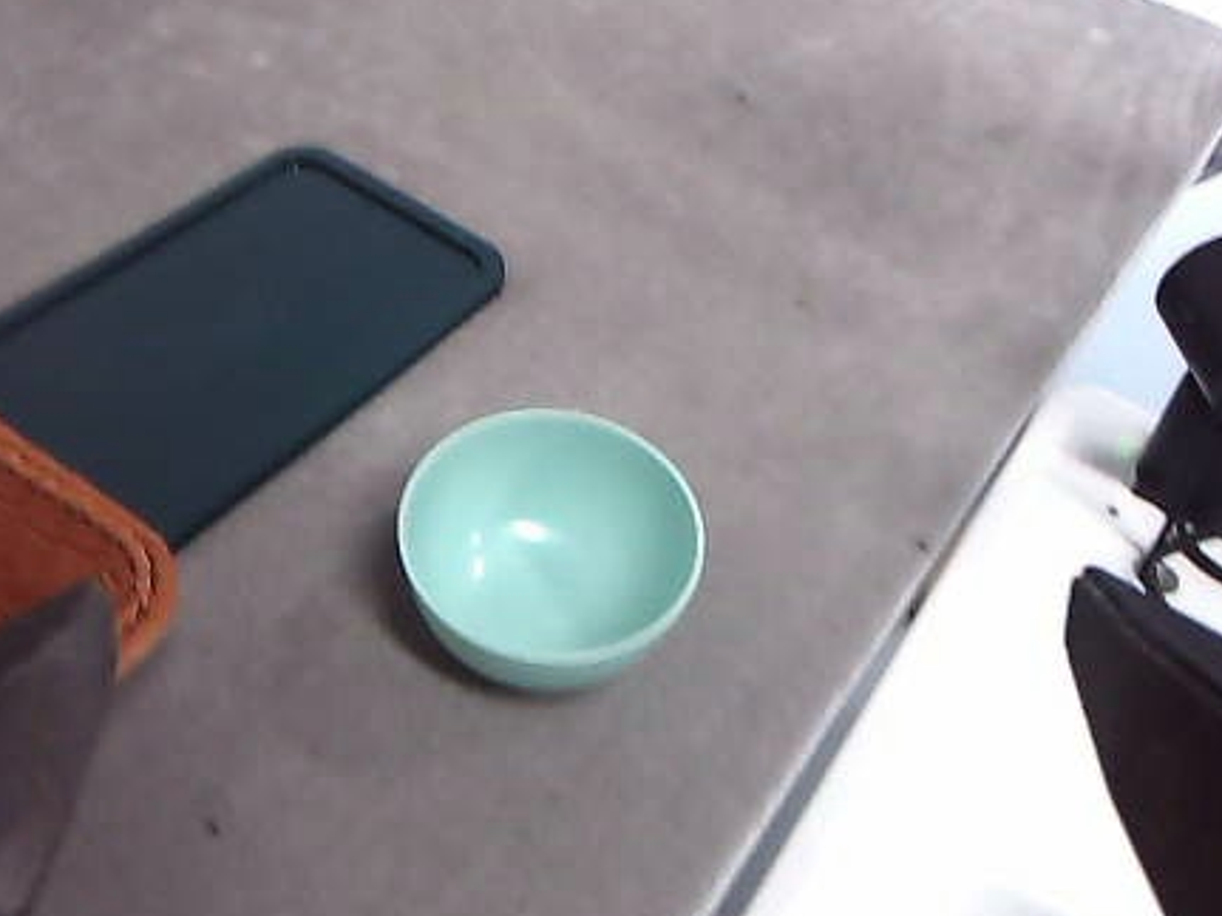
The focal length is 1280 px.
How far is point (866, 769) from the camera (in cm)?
50.6
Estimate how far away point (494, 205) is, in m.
0.737
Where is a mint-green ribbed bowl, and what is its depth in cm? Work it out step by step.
Pixel: (548, 526)
Opposite edges: (445, 644), (646, 443)
Span in the image = sqrt((646 - 445)^2 + (644 - 443)^2) = 284 px
Actual span ≈ 11.9 cm
Distance from the camera = focal length * actual span / span in the image = 1280 * 11.9 / 284 = 53.6 cm
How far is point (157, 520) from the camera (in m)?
0.548
